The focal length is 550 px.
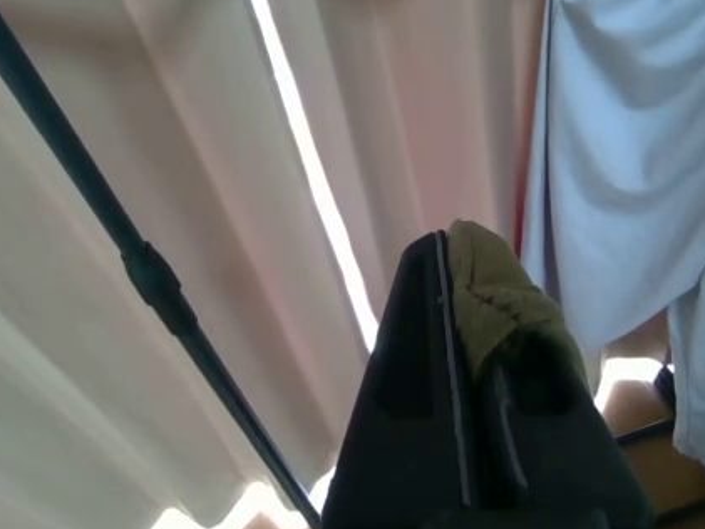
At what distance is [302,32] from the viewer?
0.489 m

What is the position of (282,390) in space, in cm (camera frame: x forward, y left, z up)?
(86.3, 10.8, -19.7)

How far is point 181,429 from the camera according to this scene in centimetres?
93.1

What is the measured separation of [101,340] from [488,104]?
22.21 inches

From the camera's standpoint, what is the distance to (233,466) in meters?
1.097

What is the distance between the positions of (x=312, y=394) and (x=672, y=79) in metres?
0.666

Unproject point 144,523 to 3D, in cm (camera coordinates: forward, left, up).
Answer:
(109.5, 40.0, -50.3)

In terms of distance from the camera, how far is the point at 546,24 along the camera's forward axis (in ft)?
1.514

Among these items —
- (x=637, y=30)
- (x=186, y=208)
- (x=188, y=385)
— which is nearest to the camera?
(x=637, y=30)

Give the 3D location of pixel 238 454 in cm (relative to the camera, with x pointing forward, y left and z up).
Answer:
(107.0, 21.6, -36.5)

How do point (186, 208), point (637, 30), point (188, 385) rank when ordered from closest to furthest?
point (637, 30), point (186, 208), point (188, 385)

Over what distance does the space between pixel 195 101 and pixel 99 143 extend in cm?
10.4

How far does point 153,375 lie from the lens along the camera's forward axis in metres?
0.839

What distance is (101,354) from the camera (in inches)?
29.46

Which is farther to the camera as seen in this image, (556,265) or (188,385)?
(188,385)

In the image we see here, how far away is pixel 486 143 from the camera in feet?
1.904

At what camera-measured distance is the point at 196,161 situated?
1.818 ft

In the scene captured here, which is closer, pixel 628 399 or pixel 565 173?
pixel 565 173

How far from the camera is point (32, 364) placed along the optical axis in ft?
2.312

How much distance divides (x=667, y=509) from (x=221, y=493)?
0.857m

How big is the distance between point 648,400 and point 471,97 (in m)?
0.889

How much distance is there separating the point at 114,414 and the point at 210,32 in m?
0.572

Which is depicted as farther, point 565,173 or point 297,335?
point 297,335
